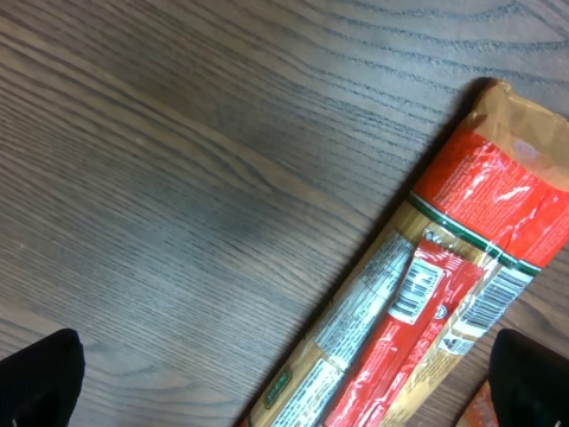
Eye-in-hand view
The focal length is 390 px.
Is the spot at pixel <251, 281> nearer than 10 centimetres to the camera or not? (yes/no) no
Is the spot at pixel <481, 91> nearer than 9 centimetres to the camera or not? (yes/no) no
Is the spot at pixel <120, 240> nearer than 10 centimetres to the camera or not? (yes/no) no
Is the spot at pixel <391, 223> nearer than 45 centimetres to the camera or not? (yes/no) yes
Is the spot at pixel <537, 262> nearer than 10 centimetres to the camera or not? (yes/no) no
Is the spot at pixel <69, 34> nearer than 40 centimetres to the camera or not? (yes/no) yes
